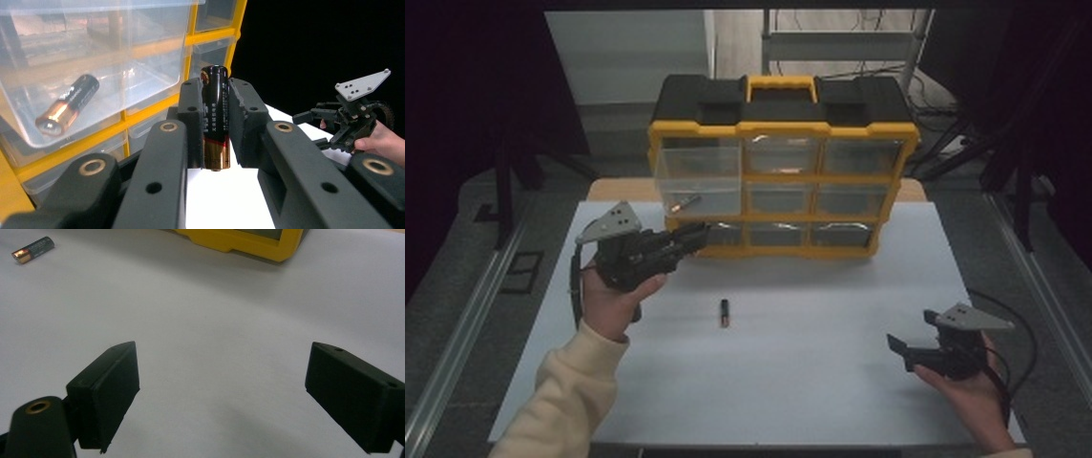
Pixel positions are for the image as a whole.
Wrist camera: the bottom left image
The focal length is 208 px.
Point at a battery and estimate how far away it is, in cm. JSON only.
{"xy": [34, 248], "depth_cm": 26.1}
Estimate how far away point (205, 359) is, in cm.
16.7
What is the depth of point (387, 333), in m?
0.18
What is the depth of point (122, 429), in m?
0.13
